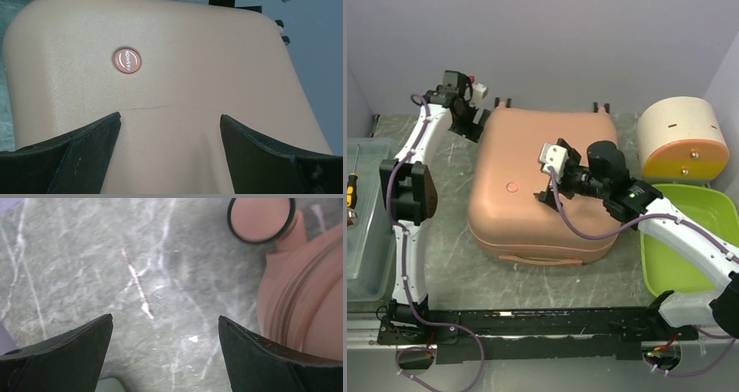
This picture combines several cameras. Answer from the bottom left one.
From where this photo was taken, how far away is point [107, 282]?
0.267 metres
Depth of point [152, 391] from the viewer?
0.309 metres
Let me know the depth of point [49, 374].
0.075 metres
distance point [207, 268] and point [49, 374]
0.196 metres
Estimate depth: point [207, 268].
0.233 metres
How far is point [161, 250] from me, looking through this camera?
0.238 metres
